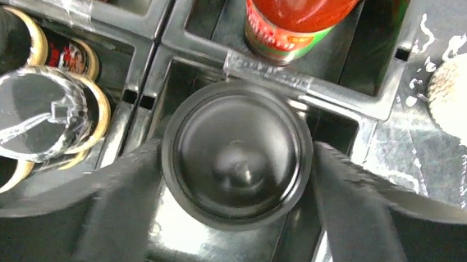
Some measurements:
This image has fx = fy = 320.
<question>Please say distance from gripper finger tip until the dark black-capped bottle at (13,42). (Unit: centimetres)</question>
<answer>11.4 cm.</answer>
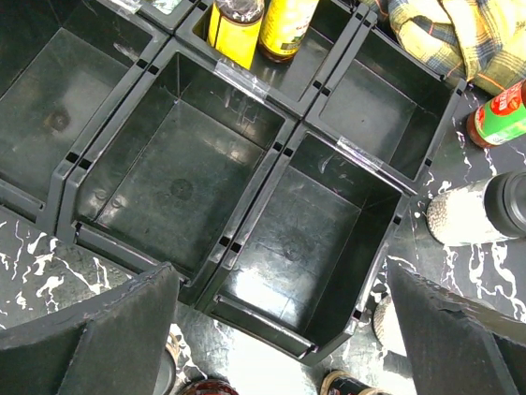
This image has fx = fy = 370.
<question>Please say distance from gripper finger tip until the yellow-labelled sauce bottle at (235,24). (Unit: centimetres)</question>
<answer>21.3 cm.</answer>
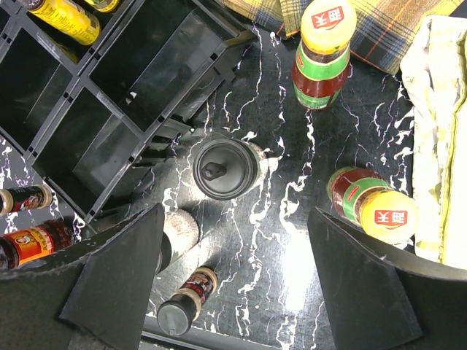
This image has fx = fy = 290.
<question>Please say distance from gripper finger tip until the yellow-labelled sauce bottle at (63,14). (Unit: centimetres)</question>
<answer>35.7 cm.</answer>
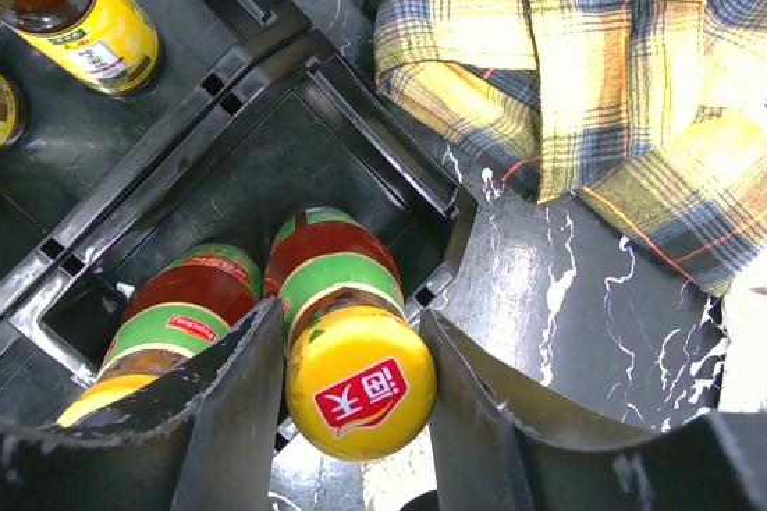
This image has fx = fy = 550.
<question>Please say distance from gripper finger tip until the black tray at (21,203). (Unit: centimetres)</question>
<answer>22.1 cm.</answer>
